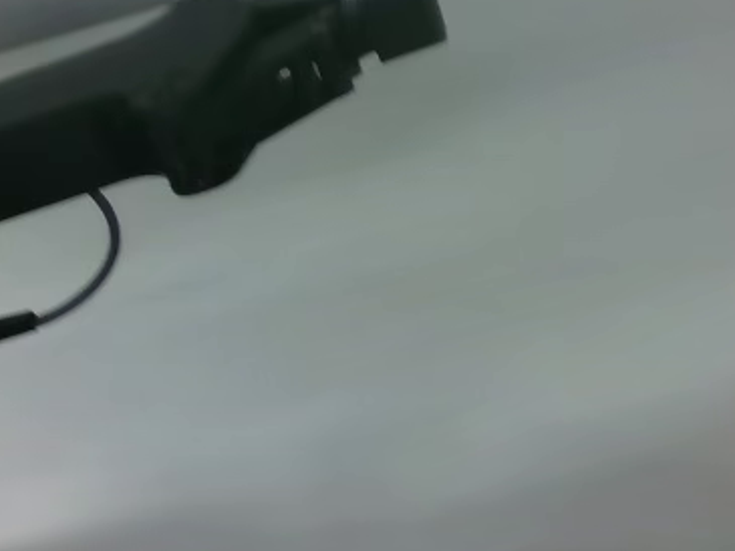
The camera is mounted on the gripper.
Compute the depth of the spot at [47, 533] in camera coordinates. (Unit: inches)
16.3 in
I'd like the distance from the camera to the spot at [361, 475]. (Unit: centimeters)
40.4 cm
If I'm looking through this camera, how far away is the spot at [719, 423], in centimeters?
39.2 cm
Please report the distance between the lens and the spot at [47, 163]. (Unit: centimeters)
29.4 cm
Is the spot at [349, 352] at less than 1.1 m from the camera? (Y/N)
Y
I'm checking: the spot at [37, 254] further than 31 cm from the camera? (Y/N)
Y
